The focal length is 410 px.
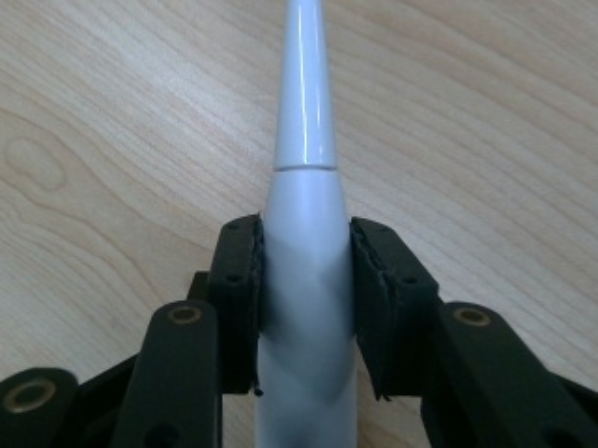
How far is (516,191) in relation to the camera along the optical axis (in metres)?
0.131

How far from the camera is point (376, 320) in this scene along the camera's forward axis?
0.081 metres

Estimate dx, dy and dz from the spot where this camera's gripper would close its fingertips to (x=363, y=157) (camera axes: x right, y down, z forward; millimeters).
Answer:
(20, -30, 18)

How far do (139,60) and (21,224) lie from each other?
0.220ft

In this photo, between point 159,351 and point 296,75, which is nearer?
point 159,351

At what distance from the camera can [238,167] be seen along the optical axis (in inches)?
5.10

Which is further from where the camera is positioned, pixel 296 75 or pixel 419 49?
pixel 419 49

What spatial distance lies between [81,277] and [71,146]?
0.043m

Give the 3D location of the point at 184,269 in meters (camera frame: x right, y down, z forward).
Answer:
(-0.036, 0.014, 0.125)

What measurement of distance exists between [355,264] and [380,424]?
5.3 cm

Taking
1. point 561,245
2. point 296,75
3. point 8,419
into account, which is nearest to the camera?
point 8,419

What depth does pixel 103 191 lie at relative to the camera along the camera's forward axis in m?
0.128

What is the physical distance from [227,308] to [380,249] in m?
0.035

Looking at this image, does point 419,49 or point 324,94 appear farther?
point 419,49

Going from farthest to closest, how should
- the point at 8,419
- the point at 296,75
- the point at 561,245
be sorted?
the point at 561,245
the point at 296,75
the point at 8,419

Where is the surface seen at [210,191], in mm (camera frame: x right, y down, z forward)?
(-29, -10, 128)

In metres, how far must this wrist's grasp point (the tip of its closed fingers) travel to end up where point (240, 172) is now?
0.036

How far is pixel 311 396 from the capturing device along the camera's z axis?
89 mm

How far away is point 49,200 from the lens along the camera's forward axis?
5.00 inches

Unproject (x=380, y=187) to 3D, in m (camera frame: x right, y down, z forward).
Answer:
(0.025, -0.011, 0.130)

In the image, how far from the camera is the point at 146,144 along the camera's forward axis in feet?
0.426

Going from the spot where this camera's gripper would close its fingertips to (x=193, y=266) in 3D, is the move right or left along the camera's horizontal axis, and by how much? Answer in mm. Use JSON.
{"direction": "left", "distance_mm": 34}

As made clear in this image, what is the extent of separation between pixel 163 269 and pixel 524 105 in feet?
0.413

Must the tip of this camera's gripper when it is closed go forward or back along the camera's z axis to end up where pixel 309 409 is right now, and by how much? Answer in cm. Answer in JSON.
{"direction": "back", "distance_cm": 2.4}

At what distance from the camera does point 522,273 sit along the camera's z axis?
5.04 inches

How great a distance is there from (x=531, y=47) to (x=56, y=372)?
0.157 meters

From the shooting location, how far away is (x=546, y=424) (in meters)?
0.051
